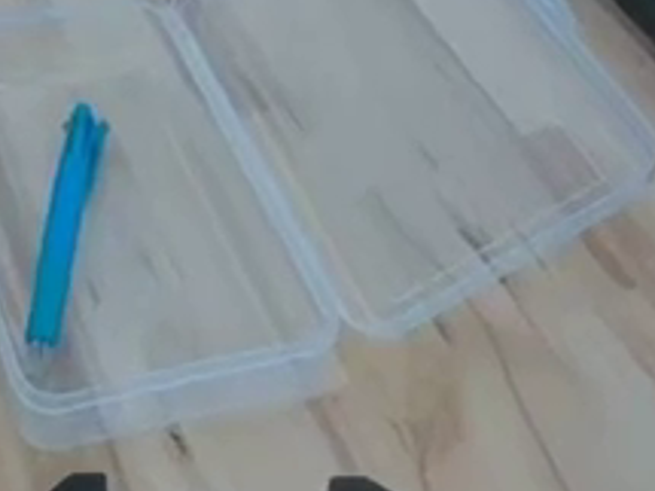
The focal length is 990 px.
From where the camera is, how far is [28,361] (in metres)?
0.38

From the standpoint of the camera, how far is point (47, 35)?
1.640 ft

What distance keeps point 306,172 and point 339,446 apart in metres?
0.14

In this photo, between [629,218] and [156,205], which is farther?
[629,218]

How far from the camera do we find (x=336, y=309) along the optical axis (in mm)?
417

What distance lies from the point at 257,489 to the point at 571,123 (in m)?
0.24

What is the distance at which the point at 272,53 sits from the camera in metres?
0.51

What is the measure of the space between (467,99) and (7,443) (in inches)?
10.89

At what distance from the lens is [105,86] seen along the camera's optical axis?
1.579ft

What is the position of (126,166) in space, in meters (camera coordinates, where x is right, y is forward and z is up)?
(-0.092, 0.451, 0.036)

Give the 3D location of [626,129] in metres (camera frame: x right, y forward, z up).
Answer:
(0.134, 0.504, 0.052)

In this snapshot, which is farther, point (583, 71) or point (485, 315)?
point (583, 71)

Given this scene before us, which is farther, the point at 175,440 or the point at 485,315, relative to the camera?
the point at 485,315

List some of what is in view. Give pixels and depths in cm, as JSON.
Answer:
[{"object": "blue pen", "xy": [62, 224], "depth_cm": 41.0}]

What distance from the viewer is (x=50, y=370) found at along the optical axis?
1.245 feet

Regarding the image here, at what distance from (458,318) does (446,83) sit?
0.14m

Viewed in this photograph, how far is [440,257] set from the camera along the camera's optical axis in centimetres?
44.2

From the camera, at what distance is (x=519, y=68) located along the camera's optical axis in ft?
1.72
